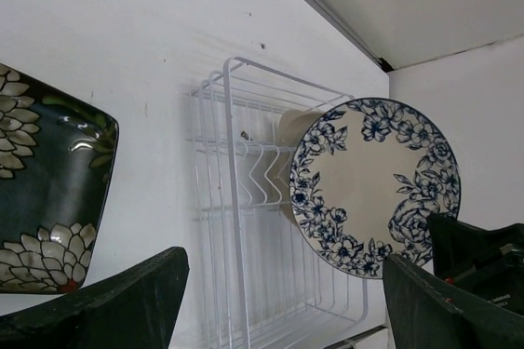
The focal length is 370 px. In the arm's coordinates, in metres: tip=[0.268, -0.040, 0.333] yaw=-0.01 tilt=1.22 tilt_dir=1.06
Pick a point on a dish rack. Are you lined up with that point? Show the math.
Dish rack: at (228, 221)
Going straight down, the gripper lands at: (27, 249)
Gap right in the image ≈ 0.260 m
Gap up in the image ≈ 0.043 m
Image right, in the arm's axes = (cos(yaw), sin(yaw)) = (cos(-0.01), sin(-0.01)) = (1.000, -0.010)
Image up, in the arm's axes = (-sin(yaw), cos(yaw)) = (0.010, 1.000)
Move = gap right × image right + gap up × image up = 0.260 × (1.000, -0.010) + 0.043 × (0.010, 1.000) = (0.260, 0.040) m
Goal = tip + move = (0.268, -0.040) + (0.260, 0.040) = (0.528, 0.000) m
Distance to move = √(0.260² + 0.040²) = 0.263 m
Lined up (within 0.02 m)? 0.263 ≥ 0.02, so no
